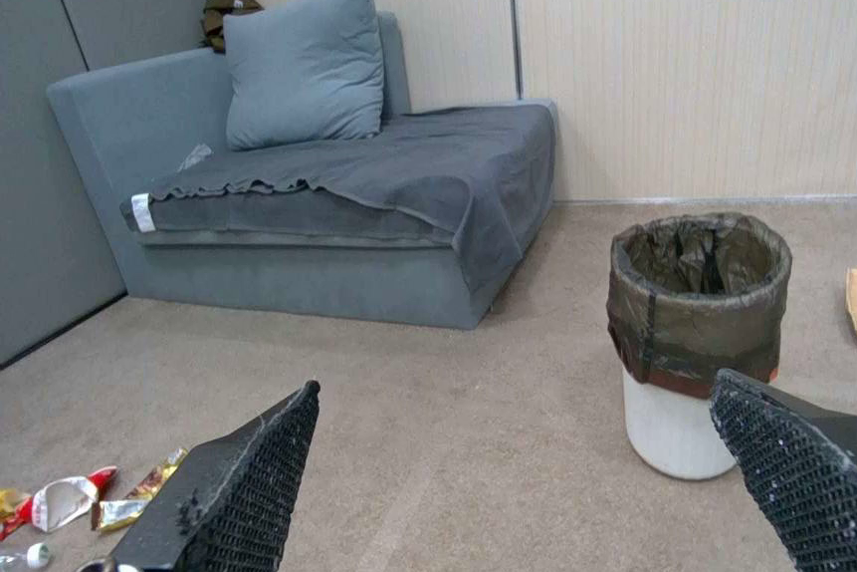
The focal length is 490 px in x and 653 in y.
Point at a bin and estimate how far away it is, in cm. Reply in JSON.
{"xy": [696, 335], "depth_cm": 65.8}
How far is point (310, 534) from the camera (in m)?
0.797
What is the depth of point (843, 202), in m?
1.431
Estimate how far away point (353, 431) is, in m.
0.963
